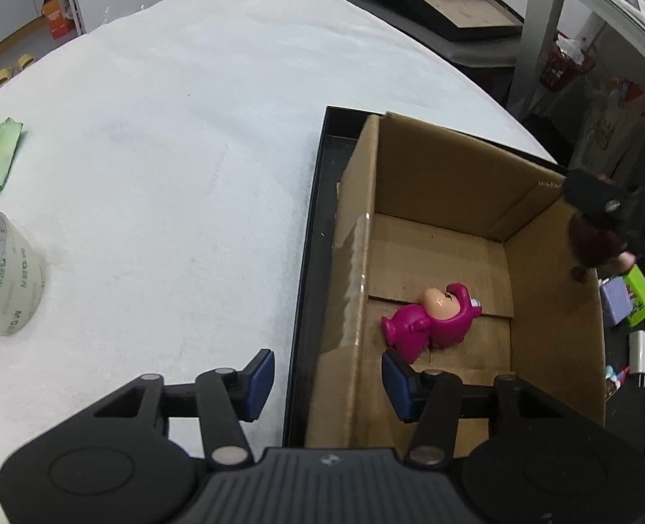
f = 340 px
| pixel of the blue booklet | Not in view. |
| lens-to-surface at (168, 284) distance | 21 centimeters. |
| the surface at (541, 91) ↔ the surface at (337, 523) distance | 76 centimeters. |
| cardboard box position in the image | (441, 227) |
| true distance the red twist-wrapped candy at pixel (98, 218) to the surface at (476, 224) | Can't see any red twist-wrapped candy. |
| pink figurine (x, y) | (428, 320) |
